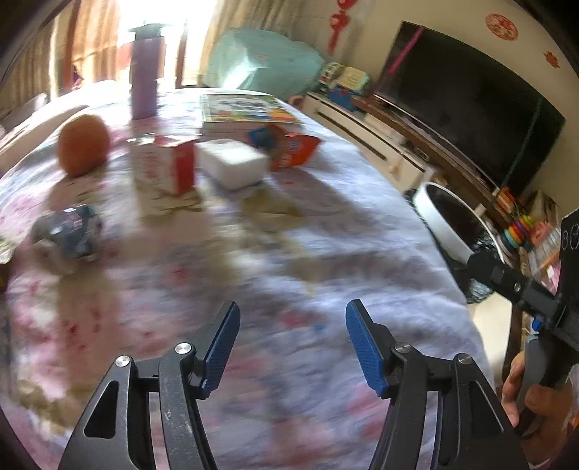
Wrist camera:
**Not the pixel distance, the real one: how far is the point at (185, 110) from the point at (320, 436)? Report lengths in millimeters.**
About 501 mm, straight-line.

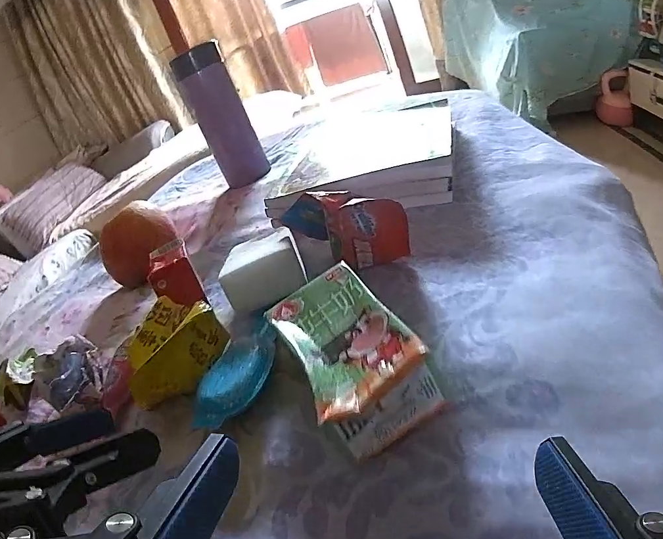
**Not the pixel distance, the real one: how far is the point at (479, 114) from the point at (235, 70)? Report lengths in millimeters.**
About 3493 mm, straight-line.

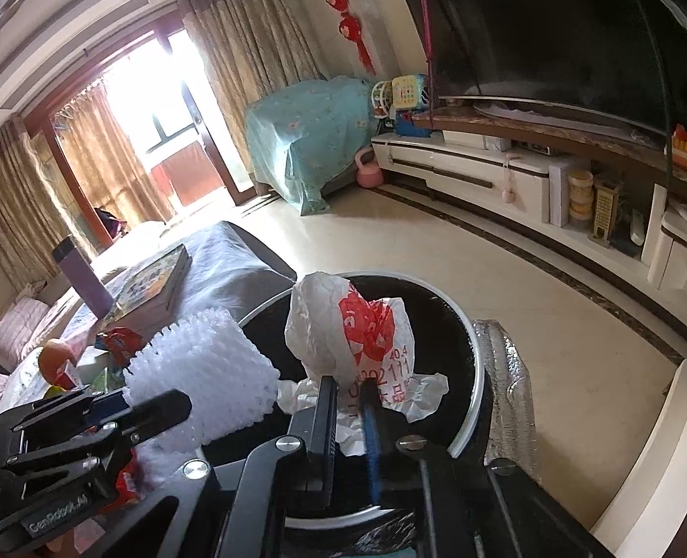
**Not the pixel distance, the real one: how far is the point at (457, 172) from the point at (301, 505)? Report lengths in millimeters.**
About 1293 mm, straight-line.

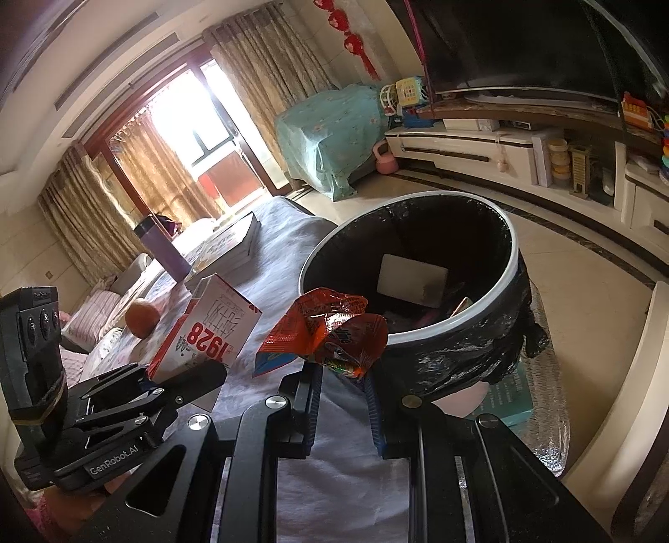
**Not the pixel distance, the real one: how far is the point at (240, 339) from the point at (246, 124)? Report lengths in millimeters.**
About 2676 mm, straight-line.

